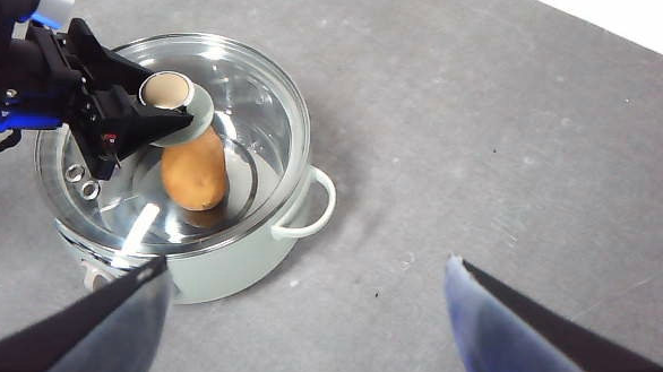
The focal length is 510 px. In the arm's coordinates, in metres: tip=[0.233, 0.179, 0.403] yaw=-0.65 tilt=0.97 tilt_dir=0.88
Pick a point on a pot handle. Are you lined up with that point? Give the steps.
Pot handle: at (280, 232)
Going straight down, the gripper lands: below the picture
Error right in the picture ≈ -0.005 m
Error up in the picture ≈ 0.143 m
Picture right, in the arm's axes = (cos(yaw), sin(yaw)) = (cos(-0.65), sin(-0.65)) = (0.796, -0.605)
Picture up, in the arm's axes = (-sin(yaw), cos(yaw)) = (0.605, 0.796)
Move = error right · picture right + error up · picture up = -0.005 · (0.796, -0.605) + 0.143 · (0.605, 0.796) = (0.083, 0.117) m
New position = tip + move = (0.233, 0.179) + (0.083, 0.117) = (0.316, 0.296) m
Distance to move = √(0.083² + 0.117²) = 0.143 m
Lined up (within 0.02 m)? 0.143 ≥ 0.02, so no
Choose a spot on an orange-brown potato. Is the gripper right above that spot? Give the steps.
Orange-brown potato: at (191, 165)
Going straight down, the gripper lands: below the picture
Error right in the picture ≈ -0.090 m
Error up in the picture ≈ 0.214 m
Picture right, in the arm's axes = (cos(yaw), sin(yaw)) = (cos(-0.65), sin(-0.65)) = (0.796, -0.605)
Picture up, in the arm's axes = (-sin(yaw), cos(yaw)) = (0.605, 0.796)
Move = error right · picture right + error up · picture up = -0.090 · (0.796, -0.605) + 0.214 · (0.605, 0.796) = (0.058, 0.225) m
New position = tip + move = (0.233, 0.179) + (0.058, 0.225) = (0.291, 0.404) m
Distance to move = √(0.058² + 0.225²) = 0.232 m
Lined up (within 0.02 m)? 0.232 ≥ 0.02, so no
